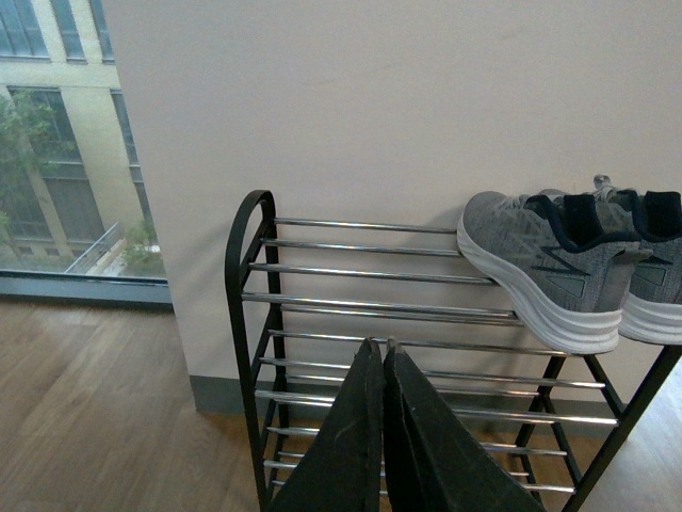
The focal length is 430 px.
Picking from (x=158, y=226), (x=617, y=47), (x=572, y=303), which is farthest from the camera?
(x=158, y=226)

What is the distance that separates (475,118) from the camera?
1.661 ft

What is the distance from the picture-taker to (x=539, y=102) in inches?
19.40

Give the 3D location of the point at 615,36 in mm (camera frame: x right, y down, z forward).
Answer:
(295, -242, 453)

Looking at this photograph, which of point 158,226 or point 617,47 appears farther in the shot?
point 158,226

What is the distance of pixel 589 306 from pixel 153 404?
0.857m

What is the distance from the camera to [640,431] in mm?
888

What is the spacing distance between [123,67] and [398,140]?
34.3cm

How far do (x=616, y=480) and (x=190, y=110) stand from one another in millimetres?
964

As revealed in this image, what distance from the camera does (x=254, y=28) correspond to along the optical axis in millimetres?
474

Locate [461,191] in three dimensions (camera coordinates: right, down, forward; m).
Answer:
(0.157, -0.092, 0.553)

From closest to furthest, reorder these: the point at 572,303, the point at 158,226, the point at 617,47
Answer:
the point at 572,303, the point at 617,47, the point at 158,226

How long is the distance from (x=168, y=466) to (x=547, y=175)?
79.0cm

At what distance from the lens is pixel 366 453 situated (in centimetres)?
6.6

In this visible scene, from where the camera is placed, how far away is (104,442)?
0.818 metres

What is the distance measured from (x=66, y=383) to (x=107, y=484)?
0.307 m

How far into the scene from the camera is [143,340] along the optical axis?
106.7 cm

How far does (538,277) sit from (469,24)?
0.942 feet

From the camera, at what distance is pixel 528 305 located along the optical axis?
1.245 ft

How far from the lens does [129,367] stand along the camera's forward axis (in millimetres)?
987

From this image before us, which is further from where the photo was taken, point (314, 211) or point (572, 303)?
point (314, 211)

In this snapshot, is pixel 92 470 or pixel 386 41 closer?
pixel 386 41

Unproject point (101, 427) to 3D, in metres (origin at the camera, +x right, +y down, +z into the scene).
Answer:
(-0.480, 0.330, 0.846)
